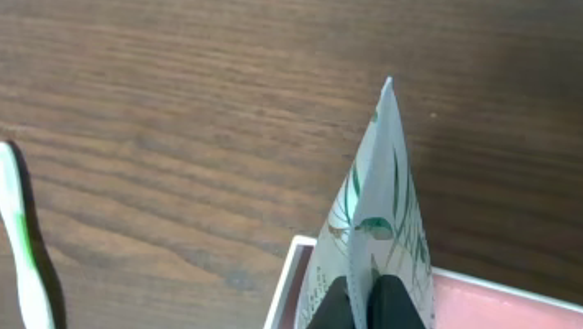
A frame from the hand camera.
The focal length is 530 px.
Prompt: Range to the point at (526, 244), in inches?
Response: That's 10.3 inches.

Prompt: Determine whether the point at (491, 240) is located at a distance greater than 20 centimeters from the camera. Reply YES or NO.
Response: YES.

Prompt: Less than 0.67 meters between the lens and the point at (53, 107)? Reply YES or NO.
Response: YES.

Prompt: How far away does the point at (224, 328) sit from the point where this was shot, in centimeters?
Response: Roughly 28.5 centimeters from the viewpoint.

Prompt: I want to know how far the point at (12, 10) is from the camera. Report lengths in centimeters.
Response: About 35.7 centimeters.

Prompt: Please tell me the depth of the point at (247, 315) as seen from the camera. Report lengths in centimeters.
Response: 28.4 centimeters.

